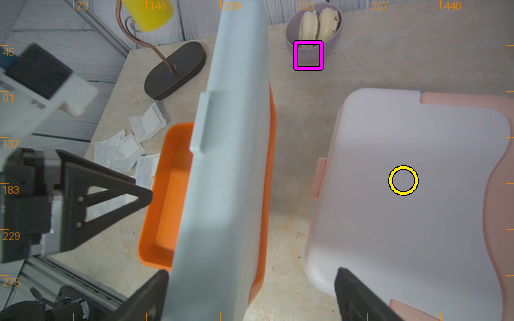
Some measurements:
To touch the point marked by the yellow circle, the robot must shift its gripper 13.4 cm to the right, 0.6 cm up and 8.0 cm forward.
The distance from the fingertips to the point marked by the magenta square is 40.3 cm.
